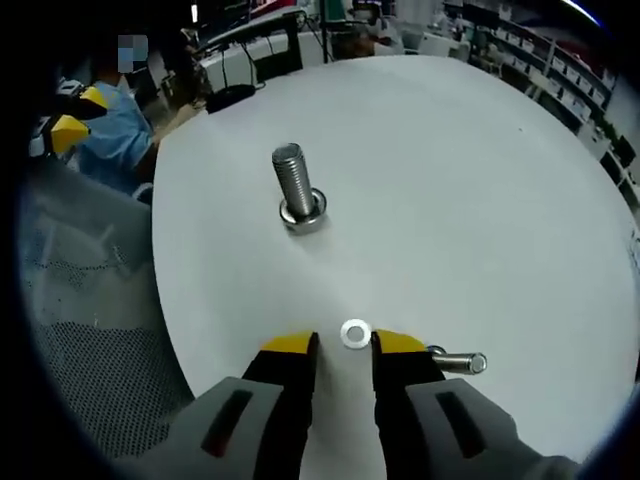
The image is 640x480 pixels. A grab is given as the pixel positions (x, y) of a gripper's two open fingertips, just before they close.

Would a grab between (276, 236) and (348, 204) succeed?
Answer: No

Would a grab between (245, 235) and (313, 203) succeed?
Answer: No

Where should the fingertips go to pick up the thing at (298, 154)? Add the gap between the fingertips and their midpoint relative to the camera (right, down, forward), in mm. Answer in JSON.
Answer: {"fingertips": [[253, 202], [342, 177]], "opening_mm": 63, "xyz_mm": [-26, -33, 137]}

